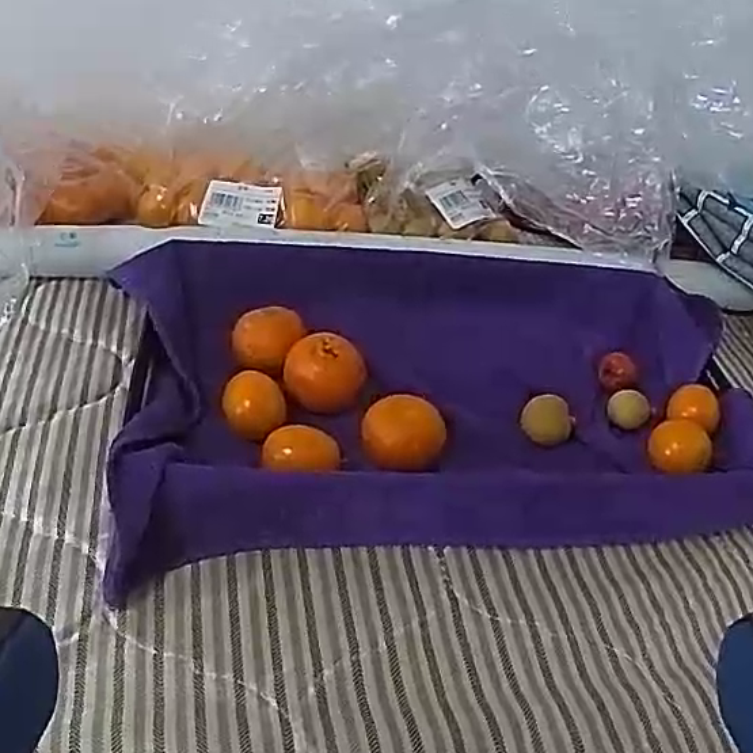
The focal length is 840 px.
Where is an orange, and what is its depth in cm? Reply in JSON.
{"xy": [404, 436], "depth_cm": 39.8}
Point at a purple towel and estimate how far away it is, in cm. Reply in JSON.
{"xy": [466, 331], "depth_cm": 51.5}
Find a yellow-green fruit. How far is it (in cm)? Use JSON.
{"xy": [548, 423], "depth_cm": 43.0}
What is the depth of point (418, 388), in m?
0.46
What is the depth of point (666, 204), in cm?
56.3
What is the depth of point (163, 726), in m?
0.29
